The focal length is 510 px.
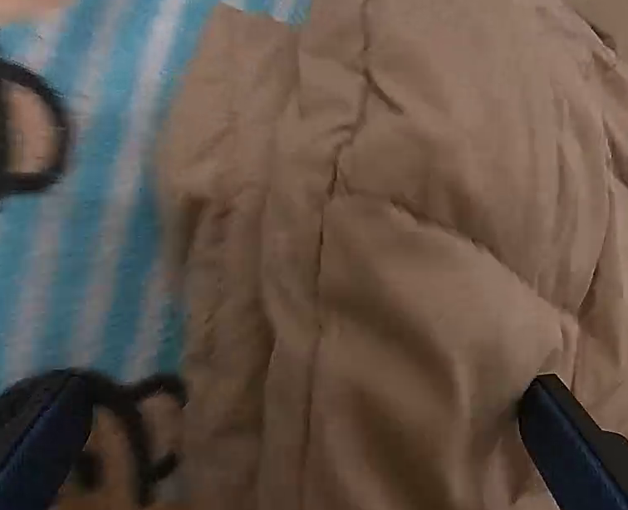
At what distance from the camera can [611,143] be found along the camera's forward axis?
0.15m

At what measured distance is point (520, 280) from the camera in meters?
0.11

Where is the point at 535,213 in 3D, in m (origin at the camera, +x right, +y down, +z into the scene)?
(0.050, -0.009, 0.108)

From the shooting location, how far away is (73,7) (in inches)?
3.82

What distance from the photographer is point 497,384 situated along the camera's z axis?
0.10 metres

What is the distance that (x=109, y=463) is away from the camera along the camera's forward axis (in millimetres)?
112

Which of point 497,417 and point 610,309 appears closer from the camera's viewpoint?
point 497,417

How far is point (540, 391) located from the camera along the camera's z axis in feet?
0.34

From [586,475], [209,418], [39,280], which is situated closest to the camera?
[586,475]

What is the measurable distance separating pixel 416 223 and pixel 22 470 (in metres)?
0.09

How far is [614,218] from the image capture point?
0.464ft

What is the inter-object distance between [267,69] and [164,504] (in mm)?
118

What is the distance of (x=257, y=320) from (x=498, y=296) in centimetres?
5.3

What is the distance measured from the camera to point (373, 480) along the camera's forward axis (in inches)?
3.81

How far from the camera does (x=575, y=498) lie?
8.2 cm

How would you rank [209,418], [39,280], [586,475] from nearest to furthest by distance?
1. [586,475]
2. [39,280]
3. [209,418]

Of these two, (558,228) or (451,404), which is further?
(558,228)

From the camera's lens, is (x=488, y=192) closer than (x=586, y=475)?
No

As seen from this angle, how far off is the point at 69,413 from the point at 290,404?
47 millimetres

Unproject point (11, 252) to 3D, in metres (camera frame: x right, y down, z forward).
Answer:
(-0.064, 0.000, 0.095)

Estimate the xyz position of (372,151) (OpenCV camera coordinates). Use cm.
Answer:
(1.1, -2.0, 9.7)

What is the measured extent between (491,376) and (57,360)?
0.308 ft

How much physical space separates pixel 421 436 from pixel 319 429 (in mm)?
20
